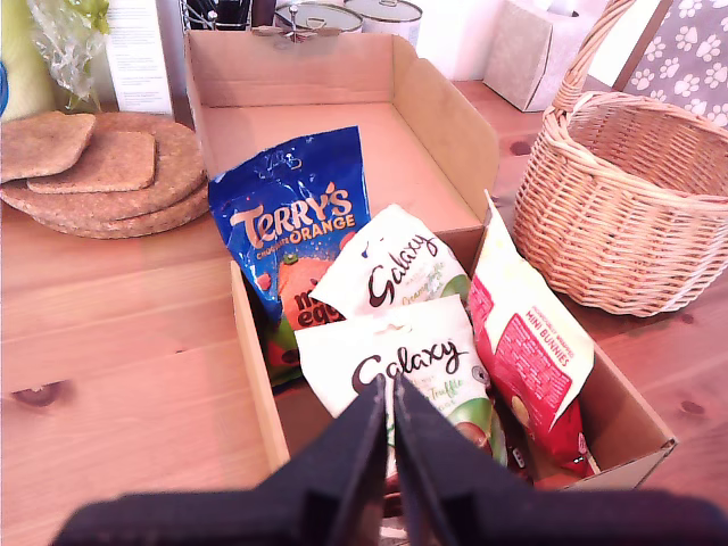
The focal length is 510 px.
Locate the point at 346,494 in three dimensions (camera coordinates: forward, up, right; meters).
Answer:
(0.079, -0.033, -0.004)

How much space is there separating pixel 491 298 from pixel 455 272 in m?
0.05

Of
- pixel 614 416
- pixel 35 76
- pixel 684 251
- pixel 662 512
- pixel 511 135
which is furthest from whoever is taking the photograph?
pixel 511 135

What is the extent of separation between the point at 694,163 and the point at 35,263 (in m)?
0.57

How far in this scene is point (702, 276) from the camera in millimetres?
413

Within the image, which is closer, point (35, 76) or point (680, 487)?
point (680, 487)

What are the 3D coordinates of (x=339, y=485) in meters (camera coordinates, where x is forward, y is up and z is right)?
(0.081, -0.032, -0.005)

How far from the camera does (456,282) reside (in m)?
0.36

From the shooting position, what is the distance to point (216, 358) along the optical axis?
14.06 inches

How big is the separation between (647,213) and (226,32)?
383mm

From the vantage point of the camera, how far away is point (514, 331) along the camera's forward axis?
0.974 ft

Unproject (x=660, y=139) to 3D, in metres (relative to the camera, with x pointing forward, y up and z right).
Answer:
(0.509, 0.138, 0.284)

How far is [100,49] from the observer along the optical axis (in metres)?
0.51

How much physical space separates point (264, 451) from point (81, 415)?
11.4 cm

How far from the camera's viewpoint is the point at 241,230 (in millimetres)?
316

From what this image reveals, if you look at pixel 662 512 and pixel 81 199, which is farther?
pixel 81 199

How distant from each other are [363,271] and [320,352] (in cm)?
6.4

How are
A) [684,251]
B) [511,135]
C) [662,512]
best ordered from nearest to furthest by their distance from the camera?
[662,512], [684,251], [511,135]

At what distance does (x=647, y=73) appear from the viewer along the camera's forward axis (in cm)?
82.0

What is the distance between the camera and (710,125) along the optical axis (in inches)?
18.22

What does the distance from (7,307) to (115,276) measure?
0.07 m

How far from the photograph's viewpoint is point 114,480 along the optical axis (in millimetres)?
288

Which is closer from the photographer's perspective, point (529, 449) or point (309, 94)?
point (529, 449)
